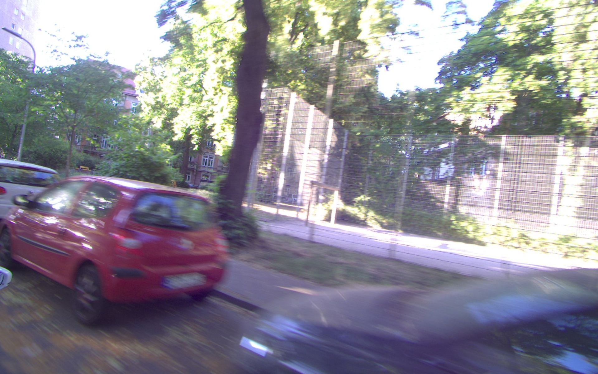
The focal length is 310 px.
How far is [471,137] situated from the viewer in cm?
759

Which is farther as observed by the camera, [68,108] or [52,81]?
[68,108]

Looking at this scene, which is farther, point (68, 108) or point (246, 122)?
point (68, 108)

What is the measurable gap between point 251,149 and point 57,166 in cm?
2089

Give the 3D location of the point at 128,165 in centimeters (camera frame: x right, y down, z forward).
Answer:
(-826, -140, 1476)

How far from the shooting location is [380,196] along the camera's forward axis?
20.5 meters

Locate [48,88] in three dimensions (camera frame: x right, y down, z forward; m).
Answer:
(-9.14, -3.72, 11.13)

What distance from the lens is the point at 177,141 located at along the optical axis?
106 ft

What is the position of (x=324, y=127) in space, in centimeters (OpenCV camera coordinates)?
(76, -207, 970)

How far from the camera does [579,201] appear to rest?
53.1ft

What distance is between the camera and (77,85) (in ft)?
43.6

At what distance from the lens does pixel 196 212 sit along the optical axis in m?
3.77

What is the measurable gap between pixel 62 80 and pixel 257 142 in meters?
10.5

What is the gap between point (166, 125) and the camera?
1418 inches

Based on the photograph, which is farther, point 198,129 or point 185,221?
point 198,129

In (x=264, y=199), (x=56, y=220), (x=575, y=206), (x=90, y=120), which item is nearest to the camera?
(x=56, y=220)

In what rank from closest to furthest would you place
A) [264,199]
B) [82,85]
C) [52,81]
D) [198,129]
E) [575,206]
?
[52,81], [82,85], [575,206], [264,199], [198,129]

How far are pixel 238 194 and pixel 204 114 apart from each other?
67.4 feet

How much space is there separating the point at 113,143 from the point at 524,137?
705 inches

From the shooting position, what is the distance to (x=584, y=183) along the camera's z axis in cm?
1626

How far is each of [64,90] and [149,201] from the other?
11.3m

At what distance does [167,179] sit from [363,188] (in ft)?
46.4

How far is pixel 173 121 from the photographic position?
103ft
